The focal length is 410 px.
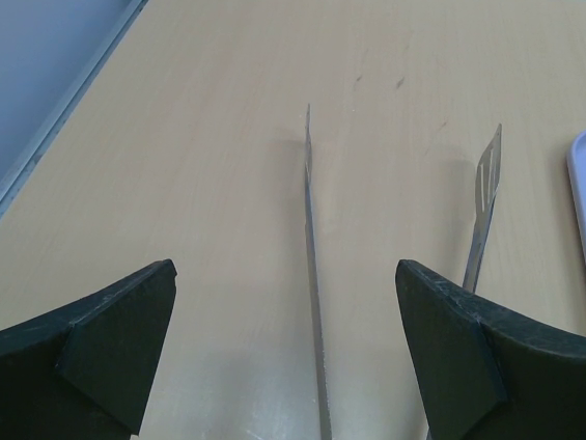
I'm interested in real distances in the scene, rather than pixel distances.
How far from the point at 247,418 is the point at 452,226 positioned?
0.166 meters

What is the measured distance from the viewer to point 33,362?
0.073m

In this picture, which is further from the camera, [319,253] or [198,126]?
[198,126]

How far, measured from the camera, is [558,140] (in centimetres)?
29.6

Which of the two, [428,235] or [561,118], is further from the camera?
[561,118]

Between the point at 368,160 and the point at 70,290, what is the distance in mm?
211

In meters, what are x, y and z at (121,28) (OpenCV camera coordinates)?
(-0.178, -0.199, 0.424)

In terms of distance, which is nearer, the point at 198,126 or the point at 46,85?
the point at 198,126

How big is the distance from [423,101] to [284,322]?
0.694ft

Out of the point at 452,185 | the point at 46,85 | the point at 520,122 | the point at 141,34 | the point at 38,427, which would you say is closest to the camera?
the point at 38,427

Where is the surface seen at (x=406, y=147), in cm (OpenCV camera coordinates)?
(8.3, -5.3, 29.6)

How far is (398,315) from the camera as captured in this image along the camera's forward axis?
0.226m

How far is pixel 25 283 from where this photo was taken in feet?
0.806

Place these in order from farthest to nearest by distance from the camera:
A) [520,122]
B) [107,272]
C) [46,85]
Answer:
1. [46,85]
2. [520,122]
3. [107,272]

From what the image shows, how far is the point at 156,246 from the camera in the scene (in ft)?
0.844

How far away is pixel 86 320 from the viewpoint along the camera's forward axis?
0.300 feet

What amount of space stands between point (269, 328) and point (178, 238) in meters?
0.084

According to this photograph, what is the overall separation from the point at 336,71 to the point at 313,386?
257mm

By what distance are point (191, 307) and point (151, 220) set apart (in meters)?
0.070

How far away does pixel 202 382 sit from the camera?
210 mm

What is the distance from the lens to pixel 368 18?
0.392m

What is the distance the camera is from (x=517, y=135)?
300mm

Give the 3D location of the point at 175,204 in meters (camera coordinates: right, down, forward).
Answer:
(-0.079, -0.010, 0.274)
